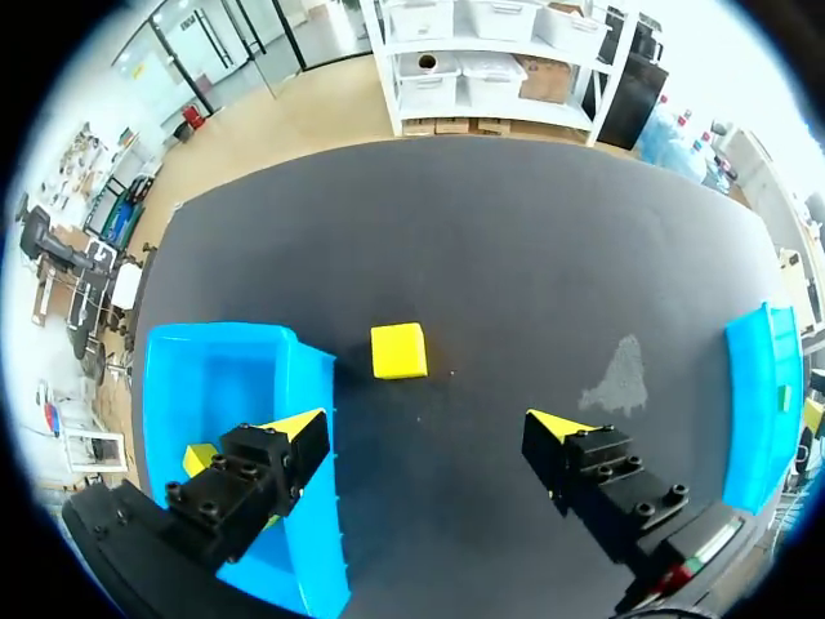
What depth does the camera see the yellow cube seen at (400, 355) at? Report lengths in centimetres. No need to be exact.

16cm

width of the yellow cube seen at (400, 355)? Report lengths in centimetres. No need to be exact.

3cm

